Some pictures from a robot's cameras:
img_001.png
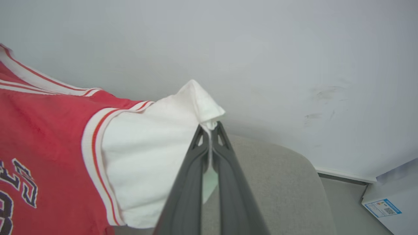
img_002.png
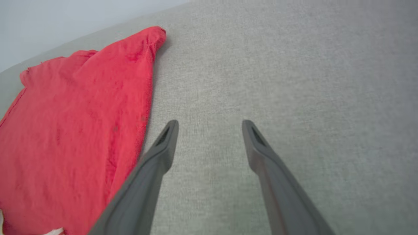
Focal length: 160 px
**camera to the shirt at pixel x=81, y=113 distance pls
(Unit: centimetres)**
about 22.7 cm

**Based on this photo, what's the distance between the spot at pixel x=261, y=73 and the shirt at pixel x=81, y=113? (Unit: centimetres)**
about 25.4 cm

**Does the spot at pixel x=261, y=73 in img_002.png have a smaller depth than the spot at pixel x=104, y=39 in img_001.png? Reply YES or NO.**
YES

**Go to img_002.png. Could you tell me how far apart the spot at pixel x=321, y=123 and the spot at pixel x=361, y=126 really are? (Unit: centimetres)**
about 3.4 cm

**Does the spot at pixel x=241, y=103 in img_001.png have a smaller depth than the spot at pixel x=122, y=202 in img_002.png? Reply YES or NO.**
NO

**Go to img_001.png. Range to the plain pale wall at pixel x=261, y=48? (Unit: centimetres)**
about 41.6 cm

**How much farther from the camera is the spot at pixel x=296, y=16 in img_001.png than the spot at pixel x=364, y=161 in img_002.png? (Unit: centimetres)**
23.0 cm

